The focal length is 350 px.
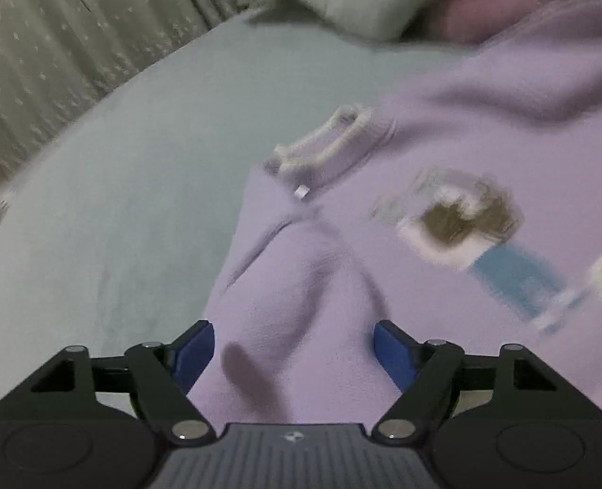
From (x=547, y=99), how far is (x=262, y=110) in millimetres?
298

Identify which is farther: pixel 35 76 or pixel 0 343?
pixel 35 76

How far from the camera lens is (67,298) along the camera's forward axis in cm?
29.7

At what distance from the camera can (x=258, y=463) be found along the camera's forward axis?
5.1 centimetres

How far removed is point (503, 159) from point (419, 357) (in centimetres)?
15.1

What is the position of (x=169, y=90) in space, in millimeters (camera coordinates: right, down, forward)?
(-263, -309, 625)

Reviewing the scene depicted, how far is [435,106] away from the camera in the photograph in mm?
234

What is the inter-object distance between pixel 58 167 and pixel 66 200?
0.268 m

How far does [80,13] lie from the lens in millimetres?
1416

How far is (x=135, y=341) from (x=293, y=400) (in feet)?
0.470

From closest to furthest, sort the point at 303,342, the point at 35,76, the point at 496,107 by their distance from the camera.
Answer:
the point at 303,342, the point at 496,107, the point at 35,76

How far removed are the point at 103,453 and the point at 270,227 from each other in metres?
0.157

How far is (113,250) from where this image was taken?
1.025 feet

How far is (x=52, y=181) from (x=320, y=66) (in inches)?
23.30

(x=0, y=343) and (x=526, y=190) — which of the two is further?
(x=0, y=343)

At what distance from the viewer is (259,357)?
0.149m

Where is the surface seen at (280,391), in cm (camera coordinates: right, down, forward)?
(-0.9, 6.2, 14.1)

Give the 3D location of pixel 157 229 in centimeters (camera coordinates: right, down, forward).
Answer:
(-13.0, -1.3, 30.3)

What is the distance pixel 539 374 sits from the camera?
0.073m

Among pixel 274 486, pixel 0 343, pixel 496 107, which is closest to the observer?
pixel 274 486

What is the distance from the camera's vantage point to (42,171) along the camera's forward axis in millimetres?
732

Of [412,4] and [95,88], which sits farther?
[95,88]

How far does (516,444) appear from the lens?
1.91 inches
